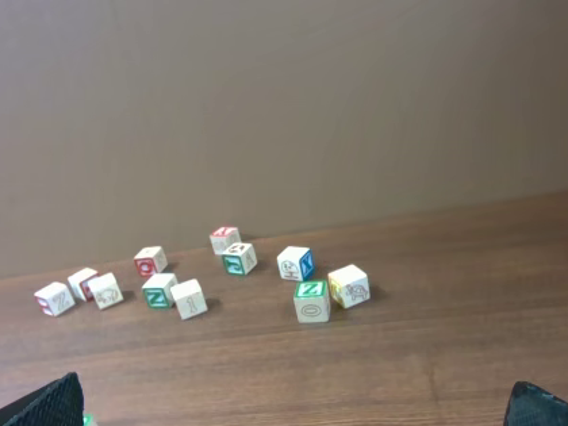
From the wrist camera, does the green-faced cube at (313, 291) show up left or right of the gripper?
right
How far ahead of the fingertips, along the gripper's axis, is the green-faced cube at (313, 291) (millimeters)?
303 millimeters
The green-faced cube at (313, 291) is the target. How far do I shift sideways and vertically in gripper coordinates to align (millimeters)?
right: 16 millimeters; down: 153 millimeters
